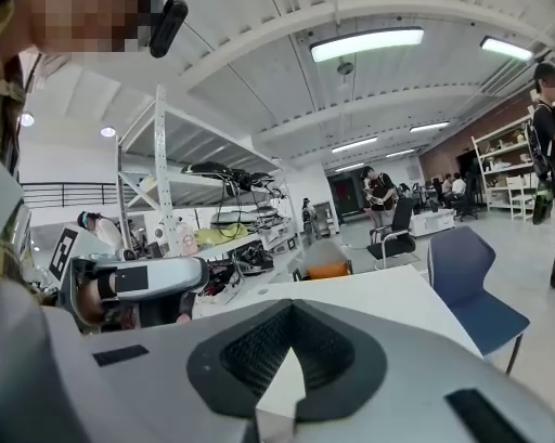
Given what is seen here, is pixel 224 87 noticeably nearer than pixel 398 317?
No

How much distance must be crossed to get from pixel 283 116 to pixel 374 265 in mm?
3079

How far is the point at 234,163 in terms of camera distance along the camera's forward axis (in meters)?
1.845

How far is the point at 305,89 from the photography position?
2070 millimetres

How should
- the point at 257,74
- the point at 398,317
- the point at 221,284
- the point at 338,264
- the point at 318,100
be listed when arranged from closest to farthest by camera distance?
the point at 398,317
the point at 221,284
the point at 338,264
the point at 257,74
the point at 318,100

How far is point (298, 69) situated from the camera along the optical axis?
165.7cm

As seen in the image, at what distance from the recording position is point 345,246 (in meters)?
3.848

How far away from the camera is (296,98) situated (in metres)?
2.261

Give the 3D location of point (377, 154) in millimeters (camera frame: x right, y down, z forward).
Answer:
(3266, -2222, 4580)

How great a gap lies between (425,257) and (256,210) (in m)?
2.639

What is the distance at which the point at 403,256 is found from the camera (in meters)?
2.259

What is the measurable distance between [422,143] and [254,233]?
620.6 cm

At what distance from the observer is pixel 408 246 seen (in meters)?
1.561

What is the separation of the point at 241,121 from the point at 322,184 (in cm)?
356.3

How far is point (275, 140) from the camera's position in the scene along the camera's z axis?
3.647 meters

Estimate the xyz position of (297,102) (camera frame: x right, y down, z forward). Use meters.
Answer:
(0.309, -2.006, 2.373)

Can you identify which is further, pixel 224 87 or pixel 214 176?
pixel 224 87
